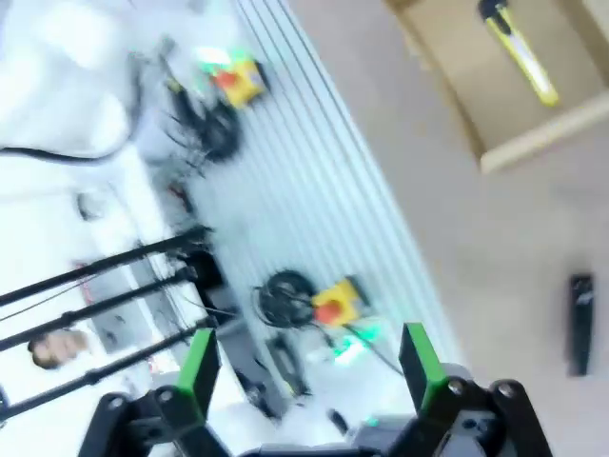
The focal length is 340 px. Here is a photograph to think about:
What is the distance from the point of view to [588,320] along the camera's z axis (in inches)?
11.08

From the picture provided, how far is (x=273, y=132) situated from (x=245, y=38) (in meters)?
0.235

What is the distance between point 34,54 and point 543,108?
0.771 metres

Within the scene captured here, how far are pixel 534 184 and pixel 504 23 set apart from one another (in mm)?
187

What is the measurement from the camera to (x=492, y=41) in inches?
12.21

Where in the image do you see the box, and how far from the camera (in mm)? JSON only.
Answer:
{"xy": [457, 68], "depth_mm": 346}

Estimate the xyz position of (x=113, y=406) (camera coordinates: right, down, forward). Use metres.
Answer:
(-0.058, 0.052, 0.085)

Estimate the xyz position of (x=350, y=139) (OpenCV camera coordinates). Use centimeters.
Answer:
(8.2, -17.3, 60.9)

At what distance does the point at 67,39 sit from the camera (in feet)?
1.401

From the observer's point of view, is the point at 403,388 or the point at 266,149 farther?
the point at 266,149

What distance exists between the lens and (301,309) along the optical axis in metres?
0.751

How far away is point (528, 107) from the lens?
1.014 feet

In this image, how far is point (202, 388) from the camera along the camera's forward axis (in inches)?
4.43

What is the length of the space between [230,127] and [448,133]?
53.9cm

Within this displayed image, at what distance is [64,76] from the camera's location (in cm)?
47.8

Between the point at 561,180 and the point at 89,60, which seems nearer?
the point at 561,180

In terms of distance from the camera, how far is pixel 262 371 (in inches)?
36.17

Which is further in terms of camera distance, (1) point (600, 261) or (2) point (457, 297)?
(2) point (457, 297)
